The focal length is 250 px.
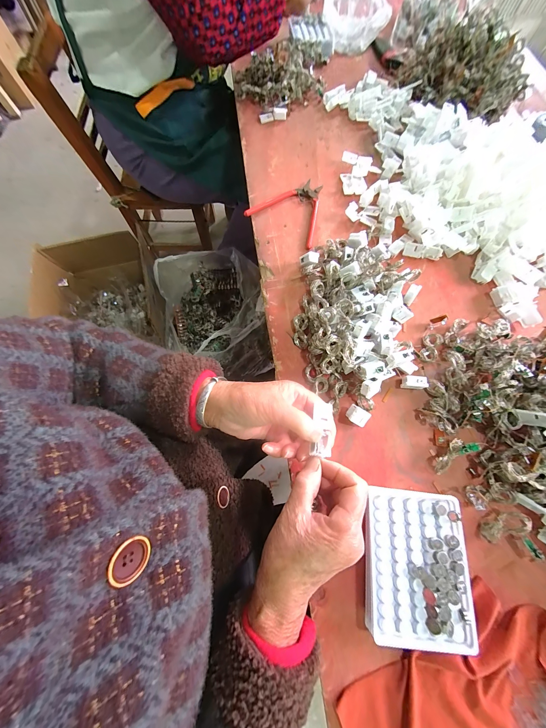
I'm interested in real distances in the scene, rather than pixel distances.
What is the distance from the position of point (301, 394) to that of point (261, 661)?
20.5 centimetres

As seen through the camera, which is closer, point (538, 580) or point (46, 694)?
point (46, 694)

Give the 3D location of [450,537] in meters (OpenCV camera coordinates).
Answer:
(0.182, 0.178, 0.253)

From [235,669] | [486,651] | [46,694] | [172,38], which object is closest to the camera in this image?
[46,694]

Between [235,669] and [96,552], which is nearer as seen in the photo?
[96,552]

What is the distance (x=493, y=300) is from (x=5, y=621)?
554mm

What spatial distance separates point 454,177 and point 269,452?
1.676 ft

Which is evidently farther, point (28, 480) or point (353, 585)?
point (353, 585)

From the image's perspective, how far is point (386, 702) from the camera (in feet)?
0.767

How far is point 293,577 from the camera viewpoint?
0.194 meters

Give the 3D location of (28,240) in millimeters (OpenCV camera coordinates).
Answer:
(-1262, -638, 1273)

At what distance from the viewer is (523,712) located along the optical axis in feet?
0.744

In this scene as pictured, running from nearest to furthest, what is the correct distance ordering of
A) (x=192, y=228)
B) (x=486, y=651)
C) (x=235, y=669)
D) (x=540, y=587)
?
1. (x=235, y=669)
2. (x=486, y=651)
3. (x=540, y=587)
4. (x=192, y=228)

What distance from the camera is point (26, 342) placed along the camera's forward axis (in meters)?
0.222

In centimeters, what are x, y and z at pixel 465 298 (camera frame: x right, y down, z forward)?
(29.4, -10.0, 37.8)

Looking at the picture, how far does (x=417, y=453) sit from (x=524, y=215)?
40.5 cm

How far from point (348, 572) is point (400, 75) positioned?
3.268 feet

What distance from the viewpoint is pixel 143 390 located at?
0.254m

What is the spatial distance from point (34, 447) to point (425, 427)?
0.369 meters

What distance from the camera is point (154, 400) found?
0.808 feet

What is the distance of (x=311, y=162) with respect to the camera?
0.489 metres

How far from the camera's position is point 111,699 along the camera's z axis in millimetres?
114

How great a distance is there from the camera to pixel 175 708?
151 mm
